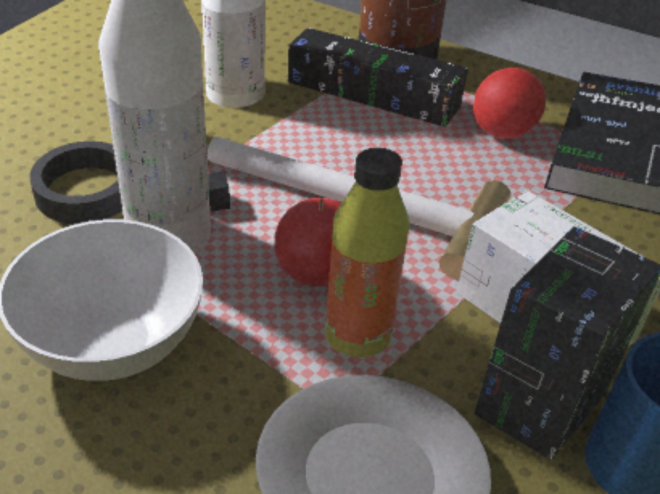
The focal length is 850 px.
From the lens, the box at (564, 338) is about 53.9 centimeters away.
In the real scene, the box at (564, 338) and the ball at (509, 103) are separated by 36.3 centimeters, point to point.
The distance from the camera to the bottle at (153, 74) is 61.8 centimeters.
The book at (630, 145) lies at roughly 84.3 centimeters from the camera.
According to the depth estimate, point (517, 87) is 84.8 centimeters from the camera.
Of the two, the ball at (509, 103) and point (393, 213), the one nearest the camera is point (393, 213).
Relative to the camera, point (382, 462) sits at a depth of 58.5 centimeters.
